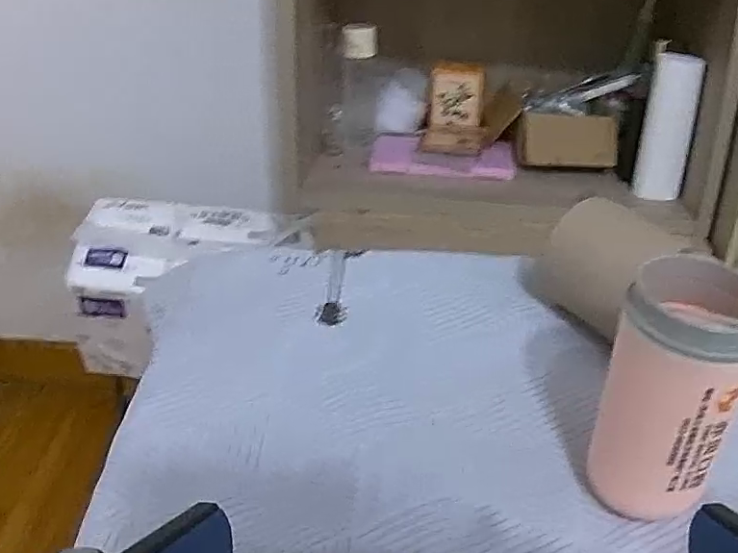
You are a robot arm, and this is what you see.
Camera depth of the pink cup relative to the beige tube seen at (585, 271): closer.
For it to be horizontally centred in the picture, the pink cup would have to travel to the left.
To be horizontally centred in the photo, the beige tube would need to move left.
